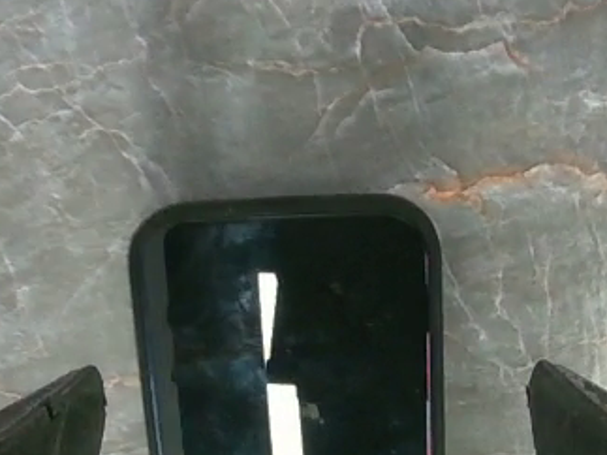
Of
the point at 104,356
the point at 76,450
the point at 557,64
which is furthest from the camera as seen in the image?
the point at 104,356

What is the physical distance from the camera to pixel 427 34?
17.5cm

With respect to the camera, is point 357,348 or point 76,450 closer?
point 76,450

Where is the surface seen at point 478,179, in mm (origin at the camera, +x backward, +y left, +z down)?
(-179, -42, -11)

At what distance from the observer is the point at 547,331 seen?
18.3 cm

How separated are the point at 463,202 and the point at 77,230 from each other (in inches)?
3.87

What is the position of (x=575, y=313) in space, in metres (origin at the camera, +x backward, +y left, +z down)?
(-0.182, -0.068, 0.022)

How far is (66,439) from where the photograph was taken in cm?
12.6

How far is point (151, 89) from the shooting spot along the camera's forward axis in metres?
0.184

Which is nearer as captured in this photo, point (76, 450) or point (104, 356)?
point (76, 450)

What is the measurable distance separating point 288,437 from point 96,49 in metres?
0.107

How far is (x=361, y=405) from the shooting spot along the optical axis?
0.184 m

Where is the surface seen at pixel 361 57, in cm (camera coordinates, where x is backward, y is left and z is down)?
(-17.8, -1.4, -4.0)

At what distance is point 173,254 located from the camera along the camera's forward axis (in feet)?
0.594

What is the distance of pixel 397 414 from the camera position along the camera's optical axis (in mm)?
184

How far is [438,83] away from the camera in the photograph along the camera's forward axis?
0.177 m

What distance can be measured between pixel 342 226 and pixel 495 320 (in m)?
0.046

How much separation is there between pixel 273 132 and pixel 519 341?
0.266 feet

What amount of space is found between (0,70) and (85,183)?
34 millimetres

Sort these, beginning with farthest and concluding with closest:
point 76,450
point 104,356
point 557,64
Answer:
point 104,356 → point 557,64 → point 76,450

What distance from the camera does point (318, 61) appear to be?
17.9 centimetres
